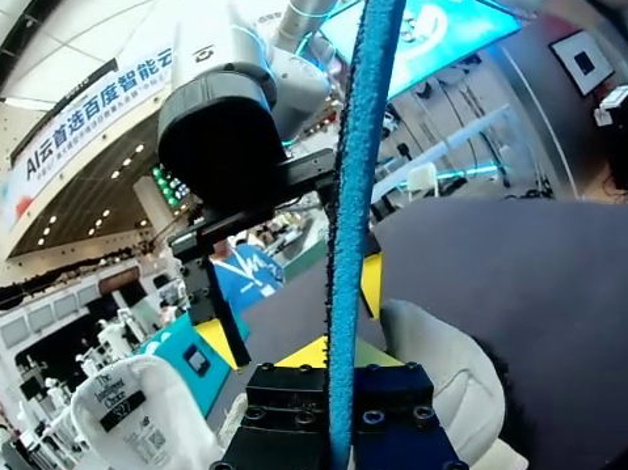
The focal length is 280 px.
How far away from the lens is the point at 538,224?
0.276 meters

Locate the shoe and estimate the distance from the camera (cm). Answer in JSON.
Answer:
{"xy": [442, 384], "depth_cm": 9.2}

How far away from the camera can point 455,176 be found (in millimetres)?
3811

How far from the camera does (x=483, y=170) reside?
3.192 metres

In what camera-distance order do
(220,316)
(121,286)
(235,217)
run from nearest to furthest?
1. (220,316)
2. (235,217)
3. (121,286)

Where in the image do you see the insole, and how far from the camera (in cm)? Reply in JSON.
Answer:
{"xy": [355, 173], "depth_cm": 5.0}

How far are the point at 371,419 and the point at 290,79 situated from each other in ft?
1.041

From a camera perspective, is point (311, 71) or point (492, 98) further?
point (492, 98)

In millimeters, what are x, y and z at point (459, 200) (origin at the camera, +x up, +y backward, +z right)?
(81, -590, 343)

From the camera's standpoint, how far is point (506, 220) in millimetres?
347

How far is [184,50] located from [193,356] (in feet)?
1.586

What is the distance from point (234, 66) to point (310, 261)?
101.1cm

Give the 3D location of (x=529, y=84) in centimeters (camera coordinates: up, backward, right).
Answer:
(86.7, -104.2, 119.6)

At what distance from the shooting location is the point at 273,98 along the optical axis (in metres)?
0.226

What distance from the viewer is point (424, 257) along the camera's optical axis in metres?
0.448

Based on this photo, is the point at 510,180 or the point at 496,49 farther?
the point at 510,180

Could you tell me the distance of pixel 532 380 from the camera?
0.412 feet

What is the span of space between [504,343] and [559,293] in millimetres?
70

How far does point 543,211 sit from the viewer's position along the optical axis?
288 millimetres
